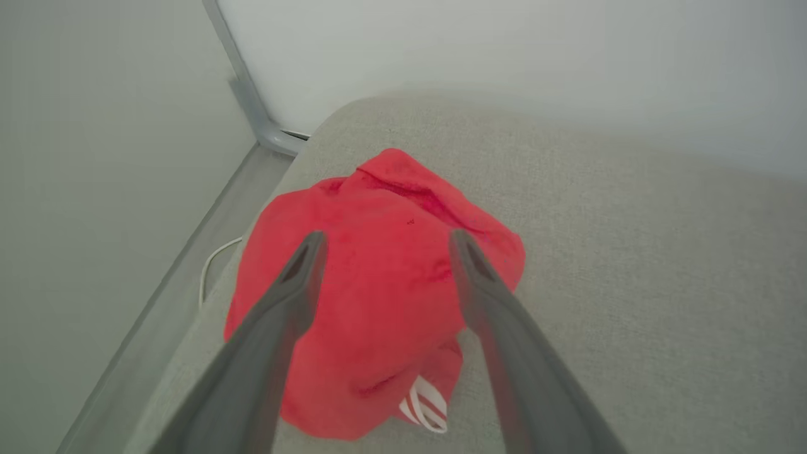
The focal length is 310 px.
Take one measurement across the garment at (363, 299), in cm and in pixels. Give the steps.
Actual span ≈ 20.3 cm
Edge pixels: (299, 428), (428, 170)
Span in pixels = √((428 - 299)² + (428 - 170)²) = 288 px
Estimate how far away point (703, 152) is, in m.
0.449
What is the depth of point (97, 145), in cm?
42.3
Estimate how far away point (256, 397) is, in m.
0.055
